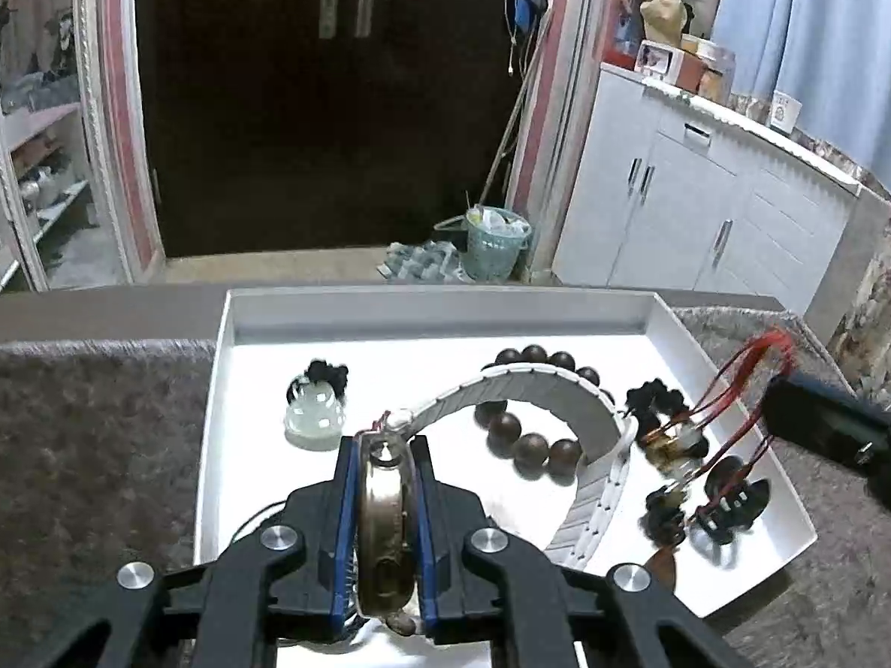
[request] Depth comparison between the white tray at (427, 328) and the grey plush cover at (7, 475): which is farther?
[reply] That's the white tray.
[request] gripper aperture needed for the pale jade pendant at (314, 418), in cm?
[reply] About 3.1 centimetres, judging by the image.
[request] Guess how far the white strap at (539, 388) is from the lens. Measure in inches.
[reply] It's about 4.9 inches away.
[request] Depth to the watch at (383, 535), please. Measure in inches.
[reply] Close to 3.6 inches.
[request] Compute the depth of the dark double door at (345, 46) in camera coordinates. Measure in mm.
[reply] 1377 millimetres or so.
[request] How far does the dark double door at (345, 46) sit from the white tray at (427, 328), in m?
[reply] Just about 1.468 metres.
